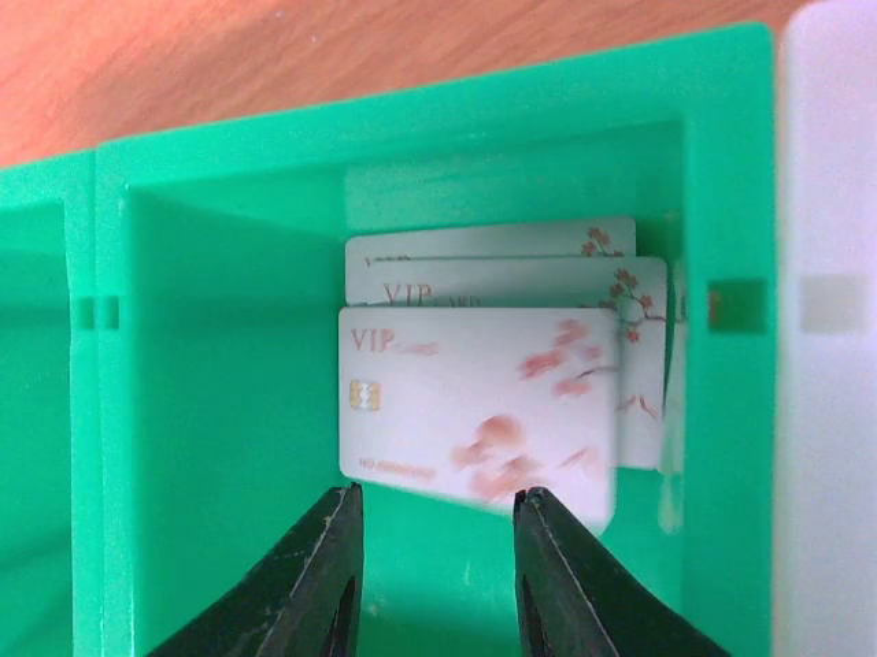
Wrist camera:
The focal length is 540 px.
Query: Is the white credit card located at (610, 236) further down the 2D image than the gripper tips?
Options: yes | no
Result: no
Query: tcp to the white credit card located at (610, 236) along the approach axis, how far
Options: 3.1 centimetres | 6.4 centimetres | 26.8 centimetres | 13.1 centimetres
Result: 6.4 centimetres
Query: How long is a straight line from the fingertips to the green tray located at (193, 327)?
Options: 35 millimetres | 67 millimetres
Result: 67 millimetres
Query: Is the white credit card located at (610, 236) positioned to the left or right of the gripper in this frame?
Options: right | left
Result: right
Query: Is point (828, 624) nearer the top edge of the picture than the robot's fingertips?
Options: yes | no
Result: no
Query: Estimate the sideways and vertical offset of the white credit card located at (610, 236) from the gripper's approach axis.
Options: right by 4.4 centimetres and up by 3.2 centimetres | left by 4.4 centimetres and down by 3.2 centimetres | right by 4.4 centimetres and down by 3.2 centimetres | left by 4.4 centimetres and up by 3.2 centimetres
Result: right by 4.4 centimetres and up by 3.2 centimetres
